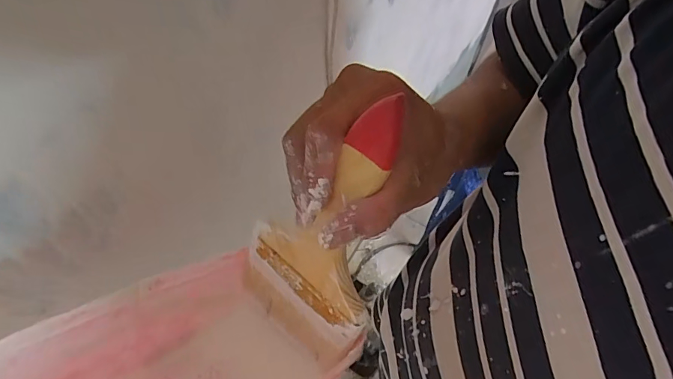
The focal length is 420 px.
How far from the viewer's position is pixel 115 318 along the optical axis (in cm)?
23.6

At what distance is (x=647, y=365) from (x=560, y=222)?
0.259ft

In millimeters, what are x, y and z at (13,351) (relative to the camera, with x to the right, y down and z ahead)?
(-149, 75, 195)

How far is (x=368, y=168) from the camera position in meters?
0.197

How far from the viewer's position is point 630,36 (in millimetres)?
204

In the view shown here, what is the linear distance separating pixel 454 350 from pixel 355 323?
0.104 metres

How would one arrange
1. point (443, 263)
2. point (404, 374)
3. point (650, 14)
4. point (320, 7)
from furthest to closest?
point (320, 7) → point (404, 374) → point (443, 263) → point (650, 14)

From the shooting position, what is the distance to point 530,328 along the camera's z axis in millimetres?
242

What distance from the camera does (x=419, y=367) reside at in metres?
0.359

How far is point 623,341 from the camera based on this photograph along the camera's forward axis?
0.610 feet

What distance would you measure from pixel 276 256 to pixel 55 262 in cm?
16.7

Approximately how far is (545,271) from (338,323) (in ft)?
0.404

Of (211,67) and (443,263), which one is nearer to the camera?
(443,263)

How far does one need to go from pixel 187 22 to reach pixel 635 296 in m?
0.410

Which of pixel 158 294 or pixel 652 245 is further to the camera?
pixel 158 294

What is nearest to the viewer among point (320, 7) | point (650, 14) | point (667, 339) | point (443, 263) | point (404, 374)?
point (667, 339)

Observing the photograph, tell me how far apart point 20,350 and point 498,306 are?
0.862ft

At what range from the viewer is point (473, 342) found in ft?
0.957

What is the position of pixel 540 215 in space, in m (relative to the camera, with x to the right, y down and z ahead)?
(0.118, 0.015, 0.245)

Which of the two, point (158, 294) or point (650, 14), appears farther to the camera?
point (158, 294)

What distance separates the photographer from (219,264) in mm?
288

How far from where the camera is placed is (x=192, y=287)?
277 millimetres

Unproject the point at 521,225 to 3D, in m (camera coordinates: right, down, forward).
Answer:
(0.114, 0.023, 0.262)
